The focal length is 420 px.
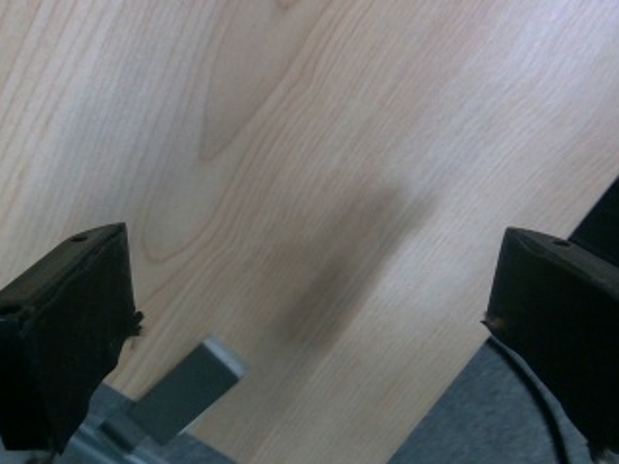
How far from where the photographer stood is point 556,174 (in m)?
0.151

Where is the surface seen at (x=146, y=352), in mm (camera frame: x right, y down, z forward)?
(-66, 49, 163)

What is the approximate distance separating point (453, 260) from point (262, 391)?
0.089m

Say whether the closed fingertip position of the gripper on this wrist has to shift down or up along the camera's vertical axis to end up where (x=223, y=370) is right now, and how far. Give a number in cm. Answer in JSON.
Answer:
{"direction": "down", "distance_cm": 4.6}

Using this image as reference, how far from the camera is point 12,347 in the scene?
57 mm

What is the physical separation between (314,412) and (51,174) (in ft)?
0.452

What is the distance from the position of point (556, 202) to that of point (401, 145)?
5.7cm

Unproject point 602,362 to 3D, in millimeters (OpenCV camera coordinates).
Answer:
(48, 21, 73)

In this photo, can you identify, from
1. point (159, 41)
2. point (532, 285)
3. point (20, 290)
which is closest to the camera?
point (20, 290)

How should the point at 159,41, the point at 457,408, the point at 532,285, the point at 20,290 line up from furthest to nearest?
the point at 457,408
the point at 159,41
the point at 532,285
the point at 20,290

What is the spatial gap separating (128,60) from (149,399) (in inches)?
5.10

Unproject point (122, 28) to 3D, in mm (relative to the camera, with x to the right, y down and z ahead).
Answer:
(-66, -72, 142)

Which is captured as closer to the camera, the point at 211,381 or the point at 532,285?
the point at 532,285

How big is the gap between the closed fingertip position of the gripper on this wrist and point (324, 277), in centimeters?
4.4

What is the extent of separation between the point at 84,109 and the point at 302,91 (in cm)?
8.0

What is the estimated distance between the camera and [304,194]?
0.495 feet

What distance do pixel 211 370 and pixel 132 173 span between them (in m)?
0.081

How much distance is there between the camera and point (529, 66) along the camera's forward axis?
0.478 feet

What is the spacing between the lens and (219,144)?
148mm

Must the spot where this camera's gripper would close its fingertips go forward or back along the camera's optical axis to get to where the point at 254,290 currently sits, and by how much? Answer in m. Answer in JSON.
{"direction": "forward", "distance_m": 0.044}

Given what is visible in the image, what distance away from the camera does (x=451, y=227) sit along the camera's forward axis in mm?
154

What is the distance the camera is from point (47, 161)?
15.1cm

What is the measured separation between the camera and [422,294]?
0.516 feet

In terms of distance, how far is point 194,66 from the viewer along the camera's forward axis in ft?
0.473

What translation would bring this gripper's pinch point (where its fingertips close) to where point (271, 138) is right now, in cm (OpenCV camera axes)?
(-1.3, -4.1, 3.3)

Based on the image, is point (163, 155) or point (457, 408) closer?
point (163, 155)

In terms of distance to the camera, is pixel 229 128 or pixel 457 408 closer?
pixel 229 128
